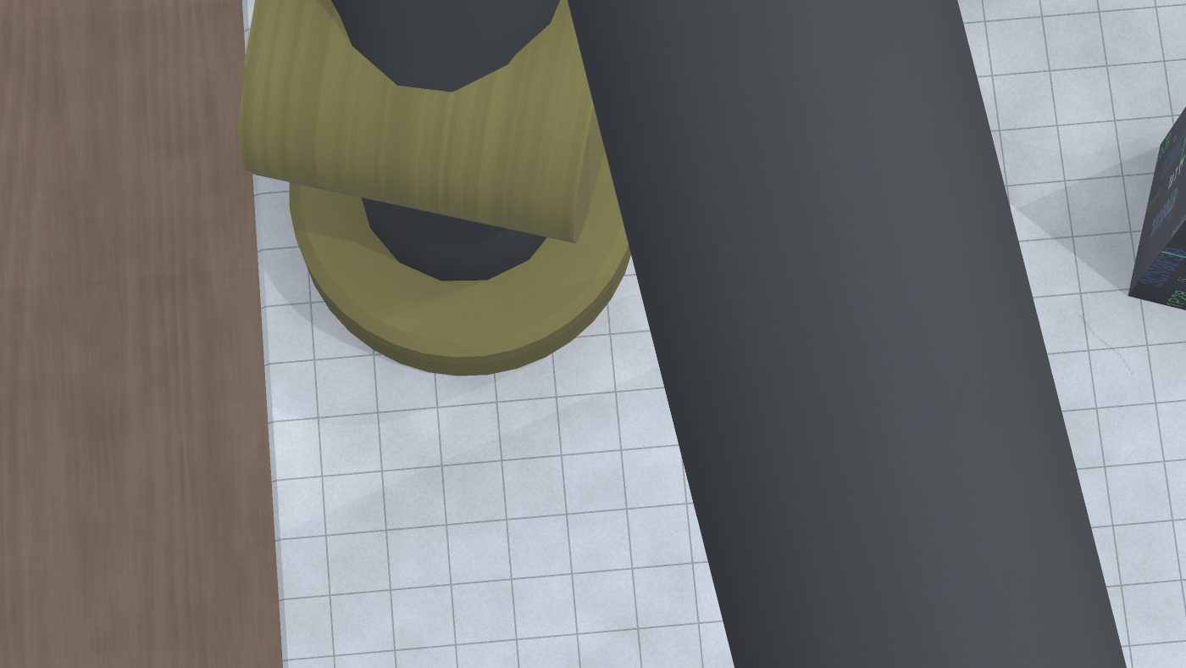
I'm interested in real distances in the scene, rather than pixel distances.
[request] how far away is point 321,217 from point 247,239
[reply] Taking depth into account, point 247,239 and point 321,217 are 97.1 cm apart.
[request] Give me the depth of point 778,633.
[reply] The depth of point 778,633 is 45.1 cm.
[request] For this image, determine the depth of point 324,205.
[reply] Point 324,205 is at a depth of 87.0 cm.
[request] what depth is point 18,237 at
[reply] Measured from the camera, point 18,237 is 182.9 cm away.
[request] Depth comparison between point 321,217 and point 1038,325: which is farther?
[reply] Comparing point 321,217 with point 1038,325, the object at greater depth is point 321,217.
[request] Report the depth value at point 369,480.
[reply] Relative to the camera, point 369,480 sits at a depth of 88.3 cm.
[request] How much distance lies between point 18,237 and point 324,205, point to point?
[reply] A string stretched from point 18,237 to point 324,205 would measure 100.7 cm.
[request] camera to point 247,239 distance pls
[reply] The camera is separated from point 247,239 by 182.9 cm.
